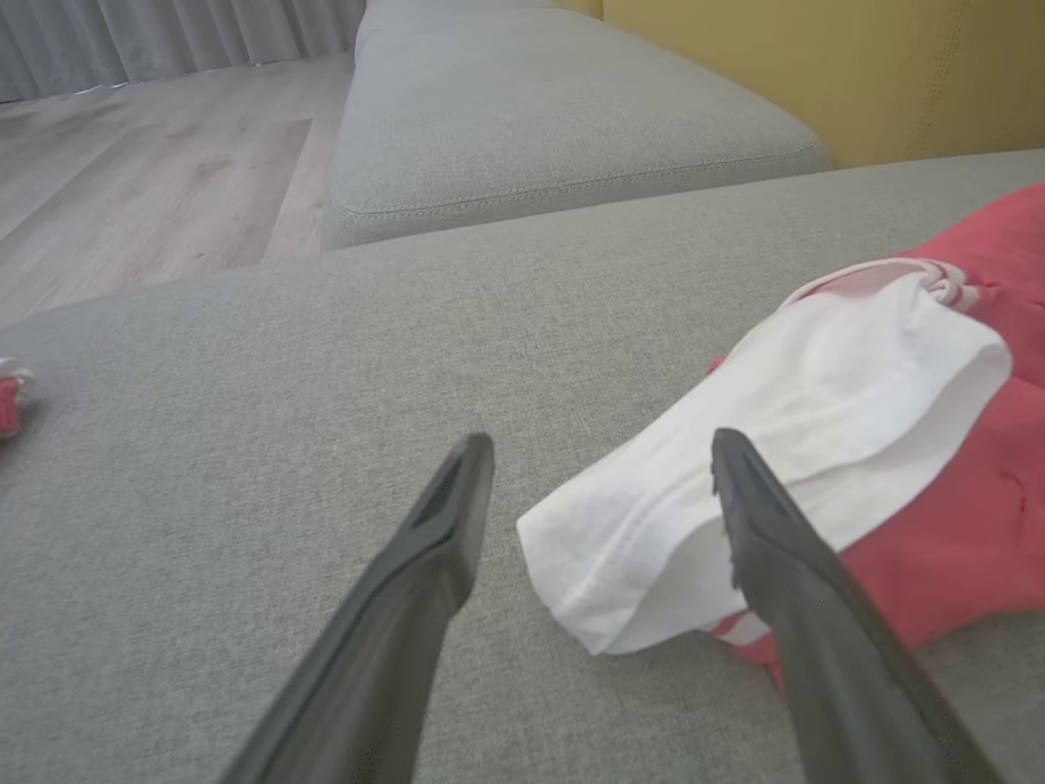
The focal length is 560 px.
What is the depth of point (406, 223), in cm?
50.9
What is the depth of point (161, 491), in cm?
20.2
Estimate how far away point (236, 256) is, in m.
1.18
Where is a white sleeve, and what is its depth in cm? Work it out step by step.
Pixel: (814, 420)
Opposite edges: (566, 630), (957, 311)
Apparent span = sqrt((957 - 566)^2 + (630 - 311)^2) = 505 px
True span: about 12.5 cm
Distance from the camera = focal length * true span / apparent span = 560 * 12.5 / 505 = 13.9 cm
